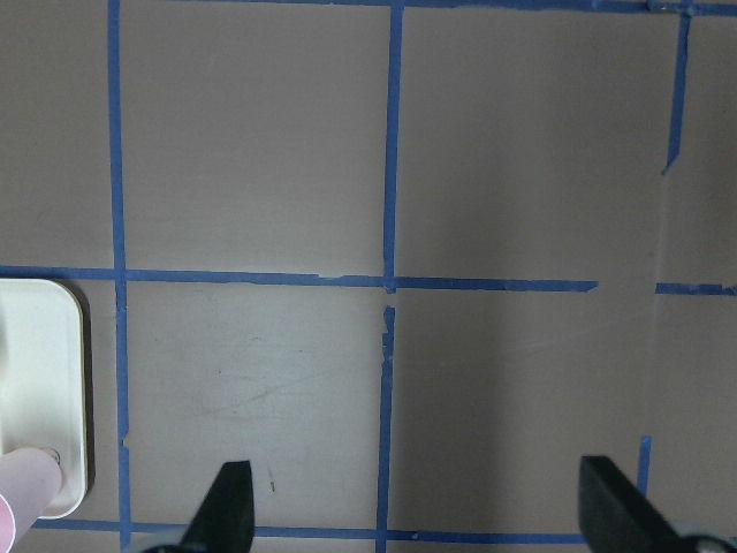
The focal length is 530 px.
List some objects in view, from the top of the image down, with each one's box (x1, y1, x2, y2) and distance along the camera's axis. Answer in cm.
white tray: [0, 279, 88, 518]; 48.5 cm
pink cup: [0, 447, 62, 553]; 45.3 cm

